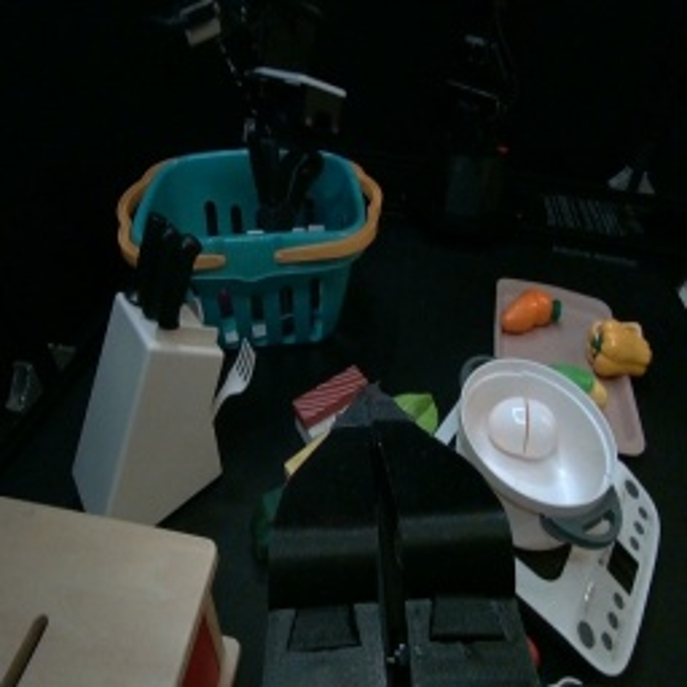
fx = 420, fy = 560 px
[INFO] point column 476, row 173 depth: 68 cm
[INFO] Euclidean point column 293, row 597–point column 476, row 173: 69 cm
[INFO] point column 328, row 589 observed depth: 7 cm
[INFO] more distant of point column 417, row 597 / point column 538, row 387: point column 538, row 387
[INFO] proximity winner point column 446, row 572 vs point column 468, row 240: point column 446, row 572
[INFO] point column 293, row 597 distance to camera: 7 cm
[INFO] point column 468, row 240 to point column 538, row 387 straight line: 35 cm
